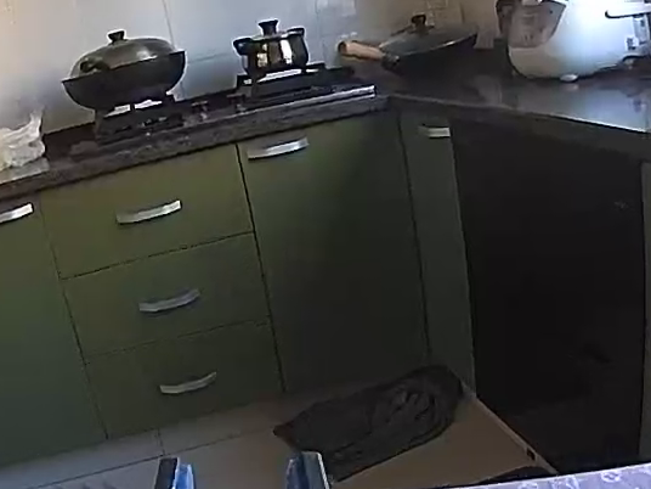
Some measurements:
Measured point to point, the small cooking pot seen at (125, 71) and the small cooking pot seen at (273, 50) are 16 inches apart.
